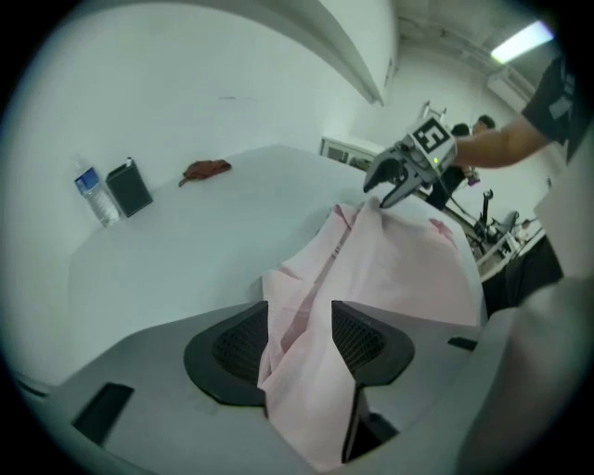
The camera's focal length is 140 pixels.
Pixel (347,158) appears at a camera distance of 163 centimetres.
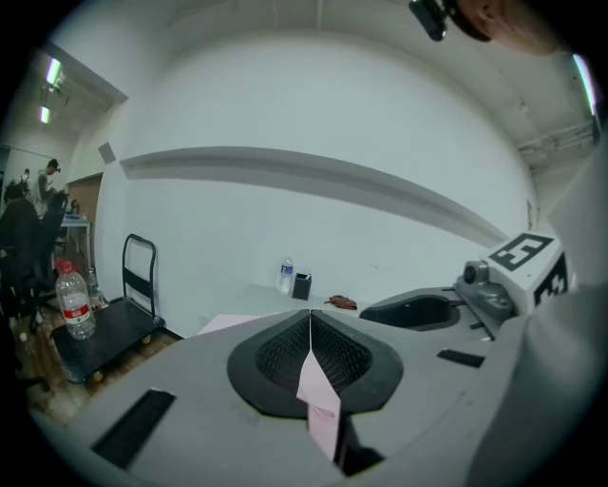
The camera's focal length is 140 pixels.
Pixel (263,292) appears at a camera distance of 71 centimetres.
